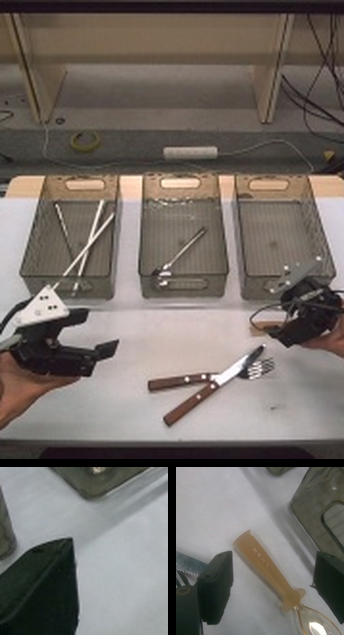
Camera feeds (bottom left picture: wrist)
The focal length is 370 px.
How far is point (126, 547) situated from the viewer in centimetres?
23.0

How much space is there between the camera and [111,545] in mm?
231

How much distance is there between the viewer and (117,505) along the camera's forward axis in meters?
0.25

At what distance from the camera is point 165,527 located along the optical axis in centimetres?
23.7

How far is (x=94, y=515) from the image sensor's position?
0.25 meters

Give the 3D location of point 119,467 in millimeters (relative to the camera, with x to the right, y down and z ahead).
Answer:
(24, -55, 242)

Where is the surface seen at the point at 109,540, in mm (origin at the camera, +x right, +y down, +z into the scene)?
(16, -6, 234)

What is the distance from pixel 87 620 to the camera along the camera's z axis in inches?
8.03

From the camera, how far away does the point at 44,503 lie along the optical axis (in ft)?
0.83

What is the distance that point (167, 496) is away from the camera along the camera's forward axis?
25.2 cm

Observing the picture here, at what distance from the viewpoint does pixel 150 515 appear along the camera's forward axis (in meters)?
0.24

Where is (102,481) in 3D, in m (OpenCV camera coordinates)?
(0.013, -0.045, 0.243)
